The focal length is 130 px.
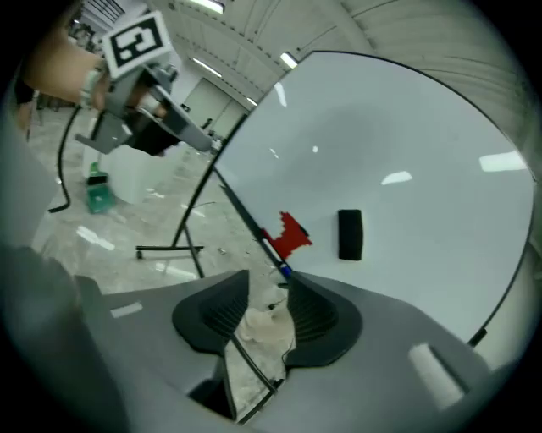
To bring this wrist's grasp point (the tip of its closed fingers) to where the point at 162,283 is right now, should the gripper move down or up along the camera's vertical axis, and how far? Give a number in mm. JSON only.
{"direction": "down", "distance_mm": 429}

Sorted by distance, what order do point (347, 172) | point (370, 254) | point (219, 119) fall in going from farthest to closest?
point (219, 119) > point (347, 172) > point (370, 254)

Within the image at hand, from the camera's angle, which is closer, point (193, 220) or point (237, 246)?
point (193, 220)

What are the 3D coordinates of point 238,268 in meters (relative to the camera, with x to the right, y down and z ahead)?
(-0.358, 0.598, 1.290)

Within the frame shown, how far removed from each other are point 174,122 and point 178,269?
1.09 meters

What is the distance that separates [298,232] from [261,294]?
1.18 meters

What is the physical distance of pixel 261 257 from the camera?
171.9cm

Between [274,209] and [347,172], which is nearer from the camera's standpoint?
[347,172]

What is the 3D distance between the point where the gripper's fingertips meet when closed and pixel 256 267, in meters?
1.53

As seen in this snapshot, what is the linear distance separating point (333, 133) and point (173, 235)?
137.4cm

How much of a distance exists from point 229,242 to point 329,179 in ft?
4.79

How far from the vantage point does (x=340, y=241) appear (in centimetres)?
27.1

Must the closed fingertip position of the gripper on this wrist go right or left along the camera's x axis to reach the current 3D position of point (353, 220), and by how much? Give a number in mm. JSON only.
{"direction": "right", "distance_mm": 192}

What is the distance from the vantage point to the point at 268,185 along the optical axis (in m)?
0.41

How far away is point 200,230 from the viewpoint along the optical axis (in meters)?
1.33

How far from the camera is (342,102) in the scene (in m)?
0.30

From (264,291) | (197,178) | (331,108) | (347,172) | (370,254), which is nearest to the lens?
(370,254)

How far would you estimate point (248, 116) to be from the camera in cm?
53.0

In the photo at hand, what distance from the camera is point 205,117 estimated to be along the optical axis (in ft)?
12.21

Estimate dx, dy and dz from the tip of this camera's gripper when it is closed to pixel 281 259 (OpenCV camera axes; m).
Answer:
(0.035, 0.078, 0.243)

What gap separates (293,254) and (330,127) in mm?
388

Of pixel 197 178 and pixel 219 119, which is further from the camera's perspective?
pixel 219 119

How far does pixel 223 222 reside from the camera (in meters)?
1.77

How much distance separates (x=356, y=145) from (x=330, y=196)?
0.16 m

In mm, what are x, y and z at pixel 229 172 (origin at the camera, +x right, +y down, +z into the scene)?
(-190, -183, 540)

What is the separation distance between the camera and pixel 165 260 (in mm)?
793

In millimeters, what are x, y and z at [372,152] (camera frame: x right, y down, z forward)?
(254, -153, 256)
